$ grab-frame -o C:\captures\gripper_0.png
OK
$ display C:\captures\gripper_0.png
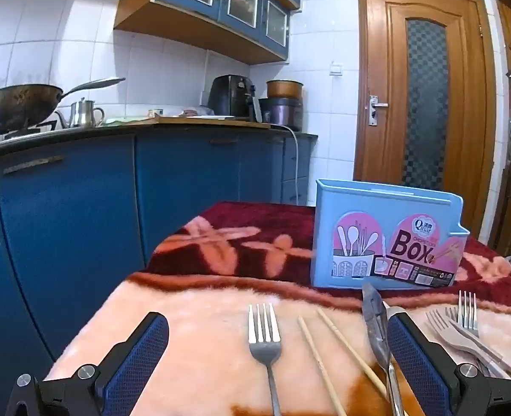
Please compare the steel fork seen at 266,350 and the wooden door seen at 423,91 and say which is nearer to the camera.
The steel fork.

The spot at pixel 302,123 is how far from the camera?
165.8 cm.

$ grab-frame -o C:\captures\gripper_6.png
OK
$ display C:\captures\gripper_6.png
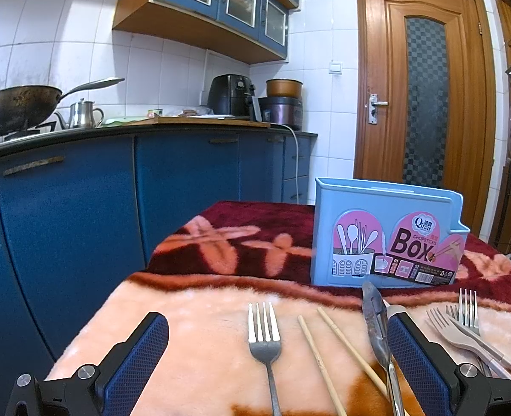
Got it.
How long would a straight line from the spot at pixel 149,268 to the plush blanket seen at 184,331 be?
13.6 cm.

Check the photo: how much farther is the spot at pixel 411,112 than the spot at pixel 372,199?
99.3 cm.

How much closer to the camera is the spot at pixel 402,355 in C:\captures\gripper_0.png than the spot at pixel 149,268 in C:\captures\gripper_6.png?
22.4 cm.

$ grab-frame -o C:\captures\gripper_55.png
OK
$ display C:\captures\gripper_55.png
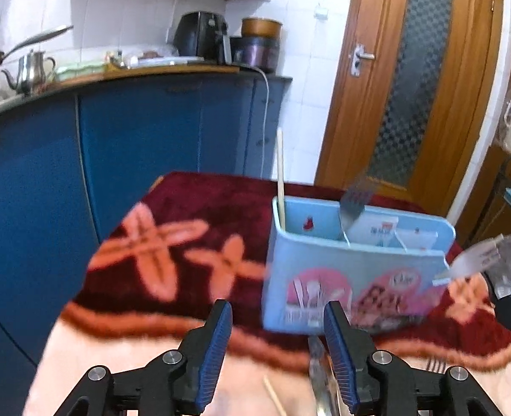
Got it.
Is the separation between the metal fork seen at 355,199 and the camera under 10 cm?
No.

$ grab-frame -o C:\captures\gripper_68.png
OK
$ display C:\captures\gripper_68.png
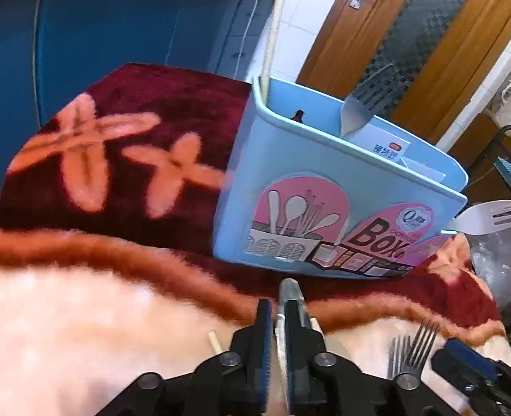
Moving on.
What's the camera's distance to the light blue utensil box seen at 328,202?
13.2 cm.

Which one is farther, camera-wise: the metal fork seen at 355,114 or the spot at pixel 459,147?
The spot at pixel 459,147.

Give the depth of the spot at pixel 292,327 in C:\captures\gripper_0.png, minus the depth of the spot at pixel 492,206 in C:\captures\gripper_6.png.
-85.4 cm.

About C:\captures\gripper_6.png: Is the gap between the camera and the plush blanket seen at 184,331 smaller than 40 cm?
Yes.

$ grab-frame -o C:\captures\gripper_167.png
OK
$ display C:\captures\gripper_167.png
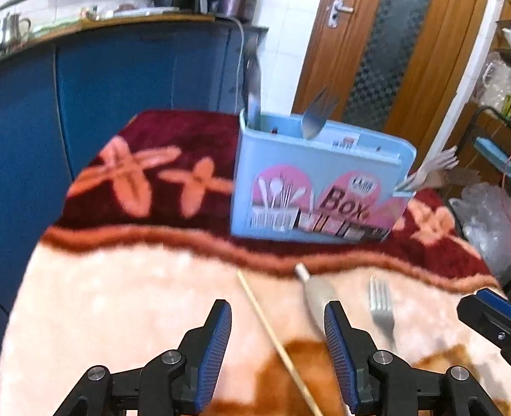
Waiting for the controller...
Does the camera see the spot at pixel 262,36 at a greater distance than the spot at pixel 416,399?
Yes.

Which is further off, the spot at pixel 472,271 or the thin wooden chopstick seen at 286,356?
The spot at pixel 472,271.

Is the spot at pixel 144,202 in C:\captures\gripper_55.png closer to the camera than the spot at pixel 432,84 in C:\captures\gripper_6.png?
Yes.

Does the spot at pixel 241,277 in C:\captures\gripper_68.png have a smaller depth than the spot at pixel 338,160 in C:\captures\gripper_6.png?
Yes.

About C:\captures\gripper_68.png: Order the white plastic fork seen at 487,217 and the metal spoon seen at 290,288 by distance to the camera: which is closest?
The metal spoon.

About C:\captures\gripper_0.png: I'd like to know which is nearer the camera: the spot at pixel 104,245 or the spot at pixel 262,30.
The spot at pixel 104,245.

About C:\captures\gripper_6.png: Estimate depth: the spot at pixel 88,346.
16.0 cm.

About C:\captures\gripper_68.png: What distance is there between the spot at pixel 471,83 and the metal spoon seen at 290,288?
151.8 cm.

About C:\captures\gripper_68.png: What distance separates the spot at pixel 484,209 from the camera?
15.4 cm.

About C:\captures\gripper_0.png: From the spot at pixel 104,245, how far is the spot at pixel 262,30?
138.2 cm.

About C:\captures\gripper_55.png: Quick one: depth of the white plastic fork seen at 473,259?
18.5 cm.

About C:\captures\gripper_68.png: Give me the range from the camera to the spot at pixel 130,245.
15.5 cm.

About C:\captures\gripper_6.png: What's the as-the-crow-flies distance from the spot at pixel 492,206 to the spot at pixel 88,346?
173.8 cm.

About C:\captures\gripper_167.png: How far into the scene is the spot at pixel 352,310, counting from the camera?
20.3 cm.

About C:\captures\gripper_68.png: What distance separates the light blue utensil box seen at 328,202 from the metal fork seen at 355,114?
7.0 cm.

